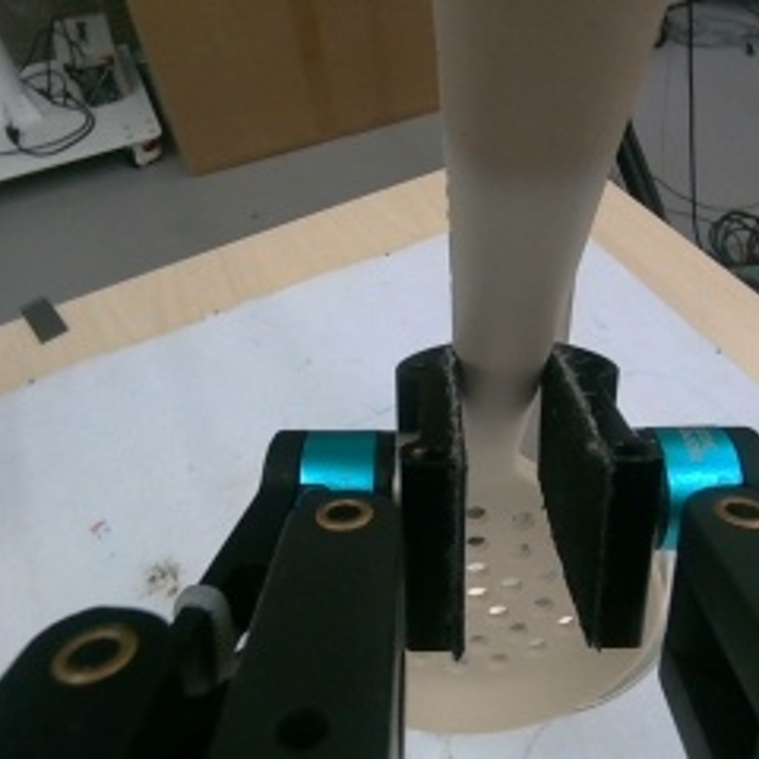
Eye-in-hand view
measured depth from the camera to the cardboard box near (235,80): 174 cm
